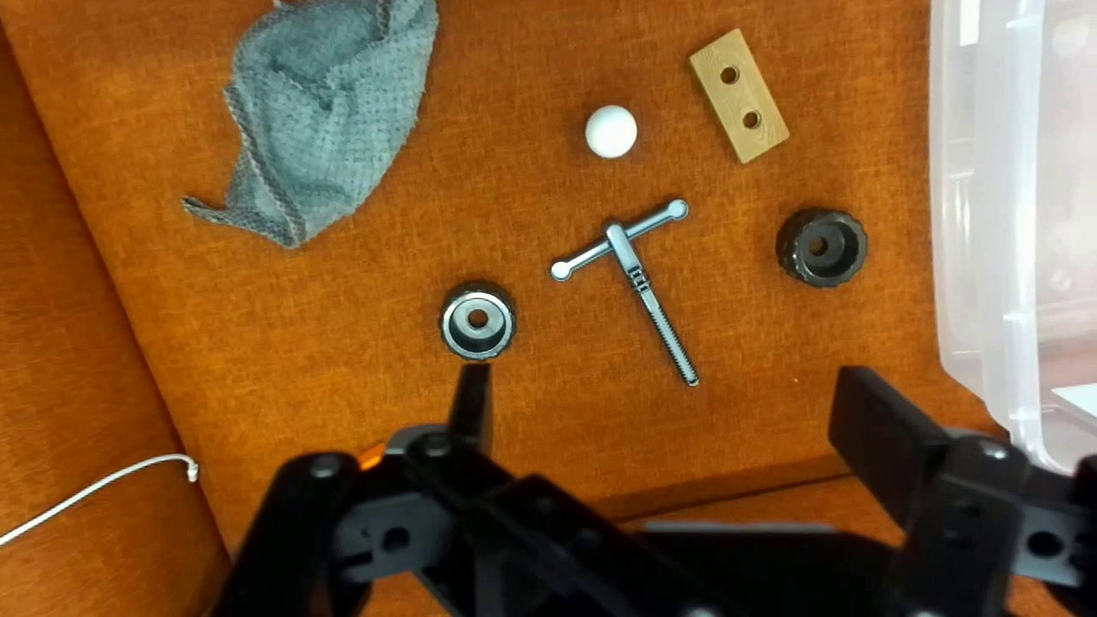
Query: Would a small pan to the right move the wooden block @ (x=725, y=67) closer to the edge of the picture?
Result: no
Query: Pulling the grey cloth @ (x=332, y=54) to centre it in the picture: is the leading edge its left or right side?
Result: right
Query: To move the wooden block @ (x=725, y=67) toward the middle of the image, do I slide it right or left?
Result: left
